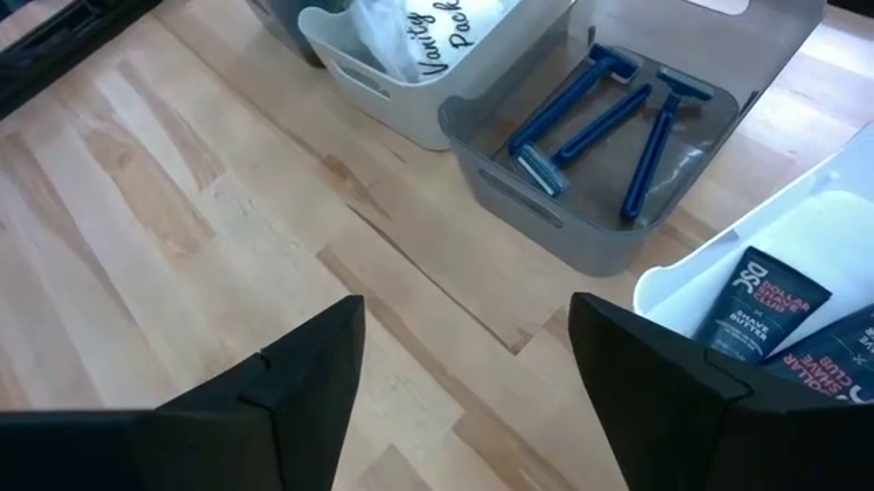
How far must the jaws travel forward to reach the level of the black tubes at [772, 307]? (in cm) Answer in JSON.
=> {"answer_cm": 12}
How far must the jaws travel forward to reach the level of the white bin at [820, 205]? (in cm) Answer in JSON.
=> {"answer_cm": 16}
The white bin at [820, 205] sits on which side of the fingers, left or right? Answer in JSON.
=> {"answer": "right"}
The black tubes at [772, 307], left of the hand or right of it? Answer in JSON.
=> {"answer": "right"}
